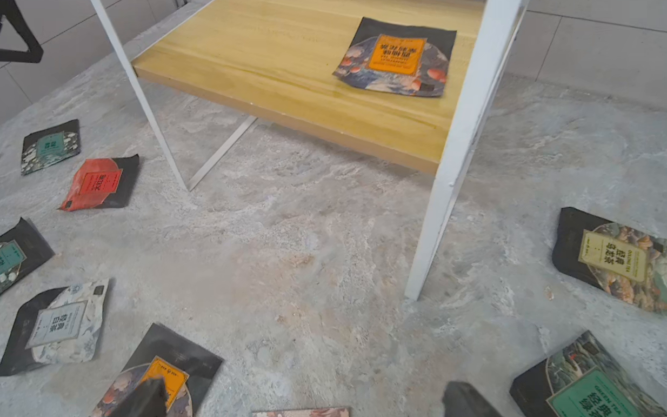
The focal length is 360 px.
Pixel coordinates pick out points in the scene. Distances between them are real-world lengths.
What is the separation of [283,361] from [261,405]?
3.5 cm

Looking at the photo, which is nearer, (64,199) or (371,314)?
(371,314)

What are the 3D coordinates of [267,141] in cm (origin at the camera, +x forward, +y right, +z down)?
(48.7, -9.3, -8.5)

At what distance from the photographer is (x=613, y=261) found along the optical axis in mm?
359

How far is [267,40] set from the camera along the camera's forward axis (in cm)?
31.8

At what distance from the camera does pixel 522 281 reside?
1.163ft

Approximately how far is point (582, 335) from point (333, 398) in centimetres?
20.9

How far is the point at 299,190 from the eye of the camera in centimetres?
43.2

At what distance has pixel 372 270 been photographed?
36.6cm

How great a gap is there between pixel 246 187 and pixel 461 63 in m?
0.271

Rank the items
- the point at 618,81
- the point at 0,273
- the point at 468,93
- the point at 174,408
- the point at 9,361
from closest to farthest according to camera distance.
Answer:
the point at 468,93 < the point at 174,408 < the point at 9,361 < the point at 0,273 < the point at 618,81

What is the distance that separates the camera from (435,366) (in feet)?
1.024

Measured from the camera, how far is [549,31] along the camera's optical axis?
1.666ft

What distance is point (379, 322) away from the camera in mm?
336

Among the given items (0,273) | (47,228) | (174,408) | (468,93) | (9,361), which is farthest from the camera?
(47,228)

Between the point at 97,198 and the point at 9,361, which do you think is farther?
the point at 97,198

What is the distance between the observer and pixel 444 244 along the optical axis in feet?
1.250

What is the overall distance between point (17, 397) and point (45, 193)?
0.250 metres

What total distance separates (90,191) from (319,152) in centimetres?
29.8

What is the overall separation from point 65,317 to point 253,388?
0.672ft

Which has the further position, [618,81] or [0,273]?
[618,81]

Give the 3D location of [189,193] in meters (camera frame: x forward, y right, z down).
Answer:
(0.437, -0.181, -0.017)

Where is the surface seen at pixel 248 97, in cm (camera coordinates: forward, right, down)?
(27.1, -6.7, -8.0)
